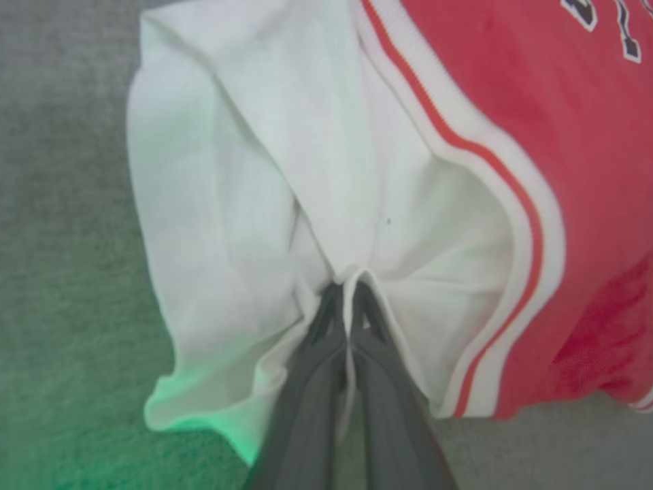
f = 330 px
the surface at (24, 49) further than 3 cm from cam Yes.
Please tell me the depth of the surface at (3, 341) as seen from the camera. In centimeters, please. 6.7 cm, roughly.
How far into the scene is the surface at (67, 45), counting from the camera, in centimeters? About 7.7 cm from the camera.
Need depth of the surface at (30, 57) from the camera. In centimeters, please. It's about 7.5 cm away.
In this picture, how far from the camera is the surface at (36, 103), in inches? Roughly 2.9 in.
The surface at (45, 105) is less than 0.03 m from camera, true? No.
